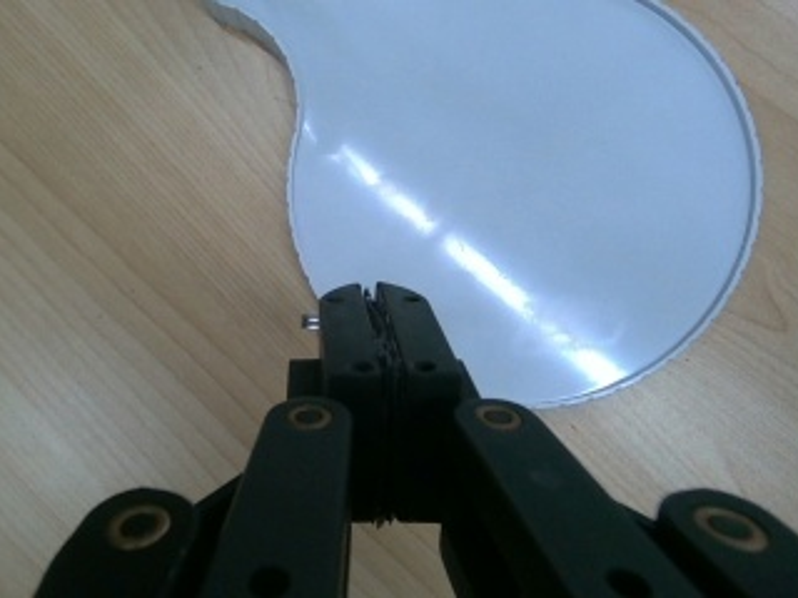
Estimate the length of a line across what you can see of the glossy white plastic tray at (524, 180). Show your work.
Physical size ≈ 16.8 cm
Edge pixels: (290, 203), (759, 203)
Size in the image = 759 - 290 = 469 px
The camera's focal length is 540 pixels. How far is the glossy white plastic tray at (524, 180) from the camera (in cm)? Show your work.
Depth = focal length · physical size / size in the image = 540 · 16.8 / 469 = 19.3 cm
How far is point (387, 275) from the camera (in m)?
0.206
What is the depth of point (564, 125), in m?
0.203
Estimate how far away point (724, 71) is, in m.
0.192
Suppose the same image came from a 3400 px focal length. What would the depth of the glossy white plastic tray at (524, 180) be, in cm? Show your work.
Depth = focal length · physical size / size in the image = 3400 · 16.8 / 469 = 121.8 cm
